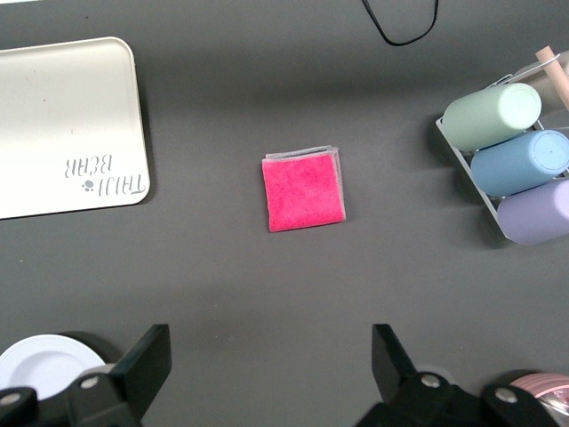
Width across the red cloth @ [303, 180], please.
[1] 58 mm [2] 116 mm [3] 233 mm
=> [2] 116 mm
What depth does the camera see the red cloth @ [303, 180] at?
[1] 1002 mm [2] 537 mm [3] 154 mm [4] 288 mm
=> [2] 537 mm
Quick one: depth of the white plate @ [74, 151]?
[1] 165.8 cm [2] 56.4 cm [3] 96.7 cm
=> [2] 56.4 cm
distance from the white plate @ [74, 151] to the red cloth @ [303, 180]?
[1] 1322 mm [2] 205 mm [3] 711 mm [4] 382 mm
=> [4] 382 mm
